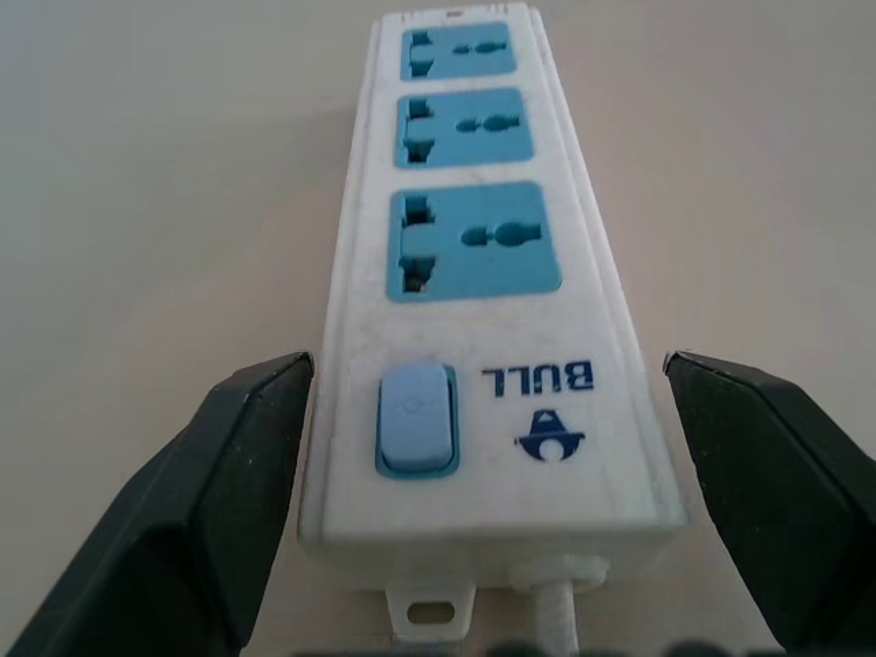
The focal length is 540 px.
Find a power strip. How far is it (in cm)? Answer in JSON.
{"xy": [487, 448], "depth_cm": 7.8}
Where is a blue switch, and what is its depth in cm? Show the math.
Pixel: (418, 434)
Edges: (417, 363), (417, 477)
Size in the image = 477 - 363 = 114 px
Actual size ~ 1.7 cm
Distance = focal length * actual size / size in the image = 540 * 1.7 / 114 = 8.1 cm
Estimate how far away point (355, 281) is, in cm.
10.1
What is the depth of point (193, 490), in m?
0.06
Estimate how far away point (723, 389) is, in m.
0.08
